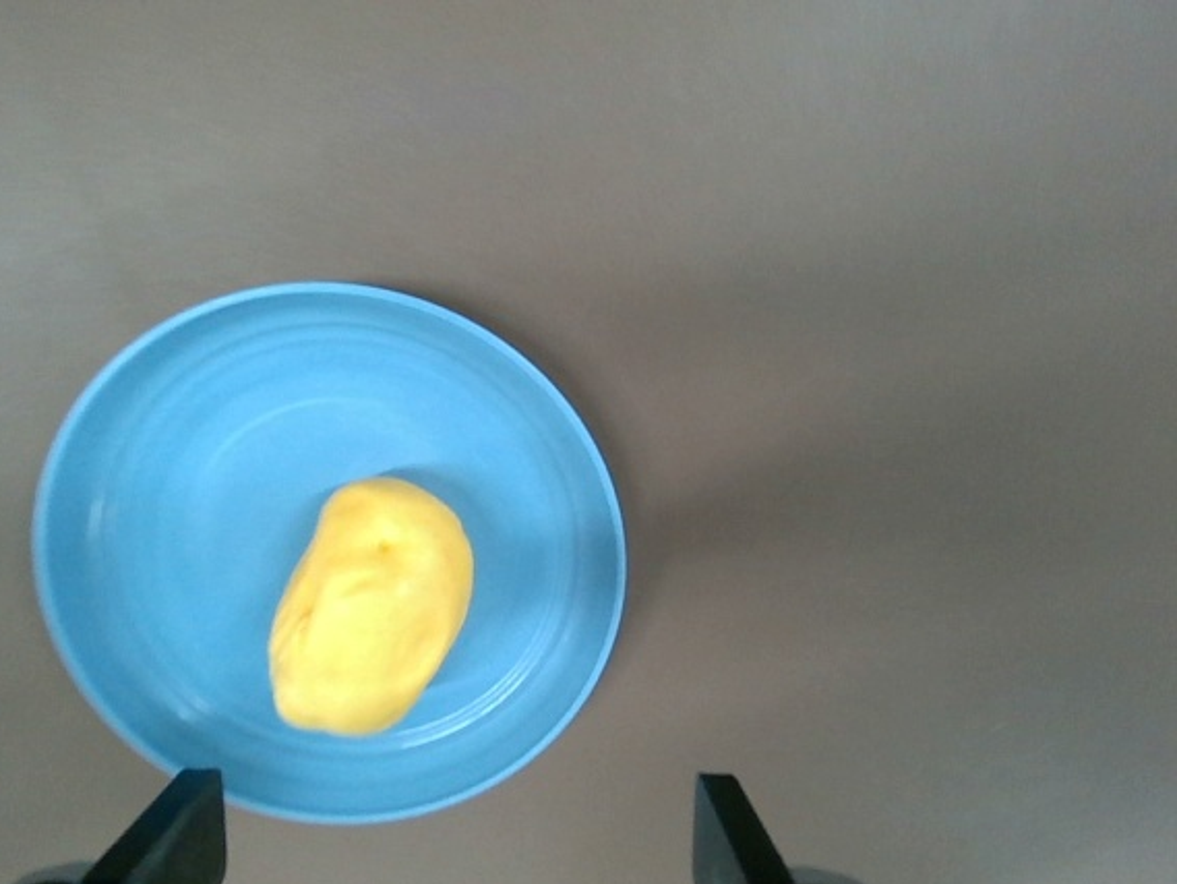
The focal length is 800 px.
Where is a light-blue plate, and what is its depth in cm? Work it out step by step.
Pixel: (195, 460)
Edges: (34, 552), (623, 552)
Size in pixels = 623 - 34 = 589 px
Actual size ≈ 19.8 cm
Distance from the camera = focal length * actual size / size in pixels = 800 * 19.8 / 589 = 26.9 cm
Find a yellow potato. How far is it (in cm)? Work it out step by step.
Pixel: (375, 605)
Edges: (317, 727), (428, 490)
Size in pixels = sqrt((428 - 317)^2 + (727 - 490)^2) = 262 px
Actual size ≈ 8.6 cm
Distance from the camera = focal length * actual size / size in pixels = 800 * 8.6 / 262 = 26.3 cm
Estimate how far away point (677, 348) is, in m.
0.278
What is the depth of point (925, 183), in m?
0.265
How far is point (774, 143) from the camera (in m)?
0.259
